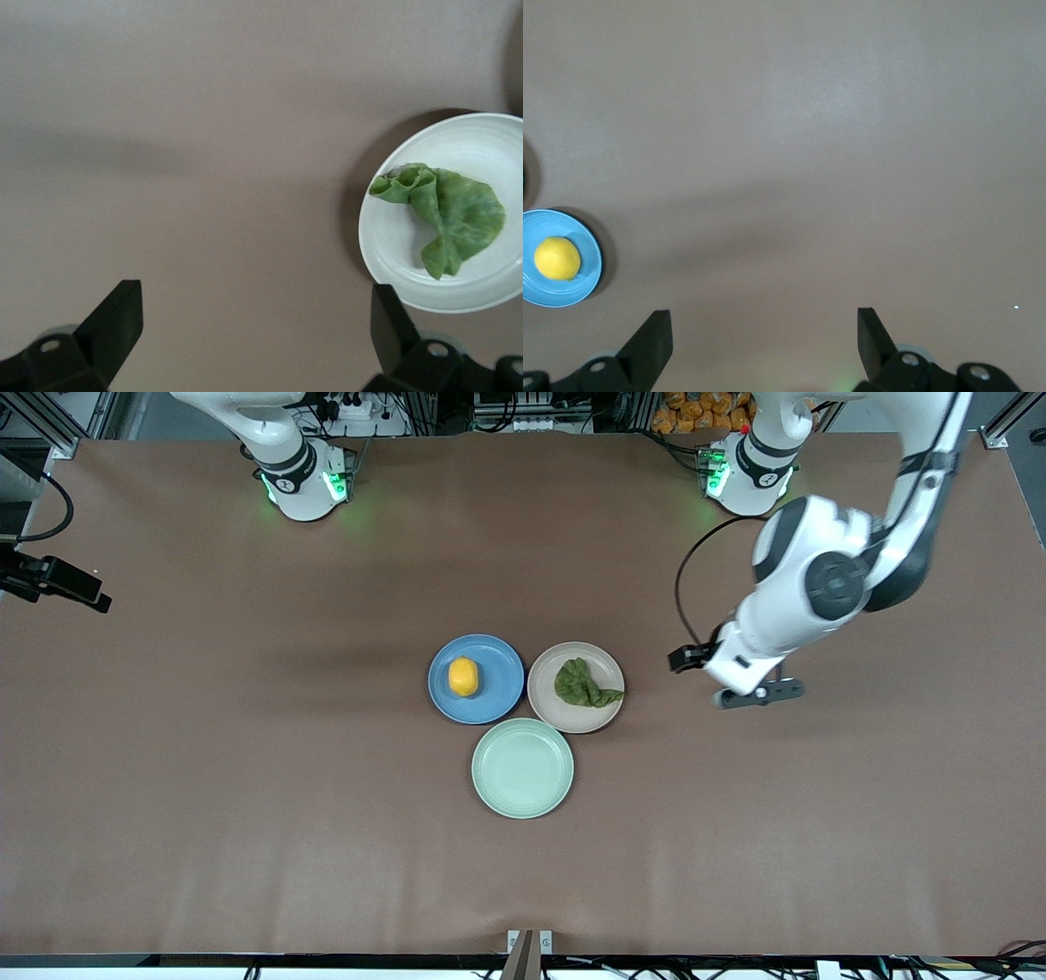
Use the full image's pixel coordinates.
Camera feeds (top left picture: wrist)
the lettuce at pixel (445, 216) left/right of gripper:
Right
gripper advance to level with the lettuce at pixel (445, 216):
7.4 in
